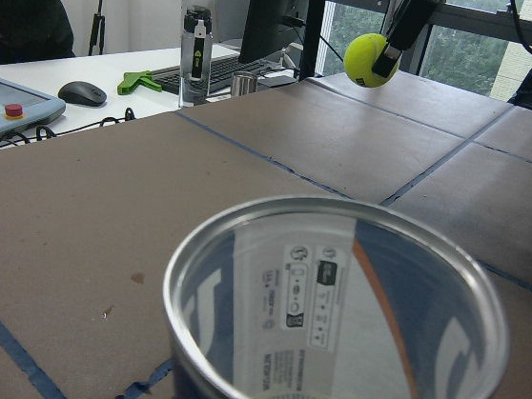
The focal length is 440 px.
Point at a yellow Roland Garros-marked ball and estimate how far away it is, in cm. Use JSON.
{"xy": [362, 51], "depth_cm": 48.5}
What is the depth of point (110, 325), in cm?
34.5
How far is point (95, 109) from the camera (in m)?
0.979
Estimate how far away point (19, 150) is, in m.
0.569
